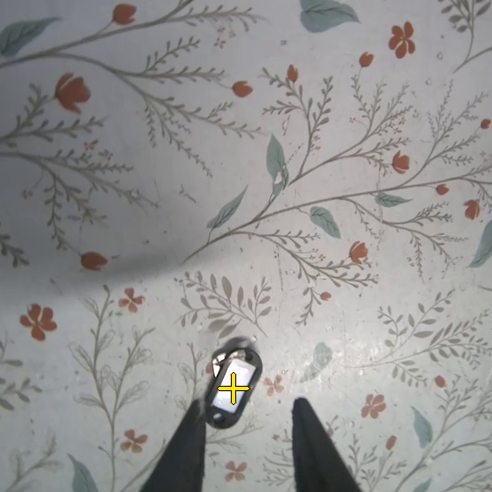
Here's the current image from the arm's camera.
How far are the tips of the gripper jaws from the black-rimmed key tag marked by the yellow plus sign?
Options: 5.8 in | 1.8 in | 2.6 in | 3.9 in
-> 2.6 in
